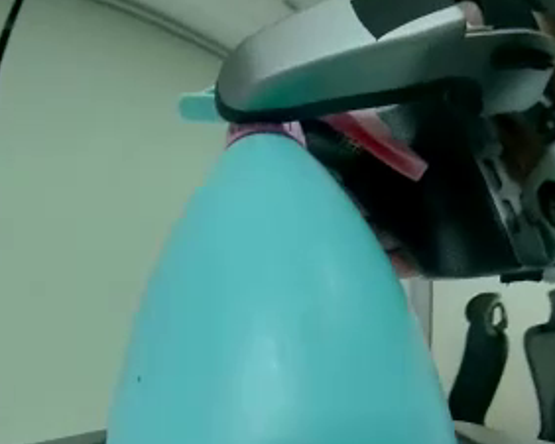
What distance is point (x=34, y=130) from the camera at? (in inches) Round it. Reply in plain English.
Point (x=34, y=130) lies at roughly 36in from the camera.
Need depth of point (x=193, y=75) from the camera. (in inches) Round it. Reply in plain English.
Seen from the camera, point (x=193, y=75) lies at a depth of 60in.
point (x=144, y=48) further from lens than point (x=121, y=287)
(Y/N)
Y
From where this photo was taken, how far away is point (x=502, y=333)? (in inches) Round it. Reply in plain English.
The depth of point (x=502, y=333) is 38in.
